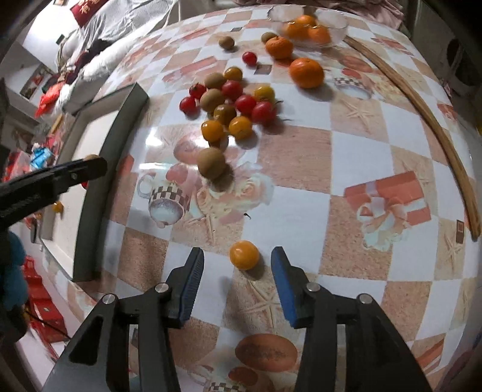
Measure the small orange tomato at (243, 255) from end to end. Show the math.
Actual size ≈ 2.2 cm
Endpoints: (231, 262), (258, 248)
Size in the image = √((258 − 231)² + (262 − 248)²) = 30 px
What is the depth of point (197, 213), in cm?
16.0
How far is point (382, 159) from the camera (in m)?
0.127
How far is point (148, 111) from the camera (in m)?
0.217
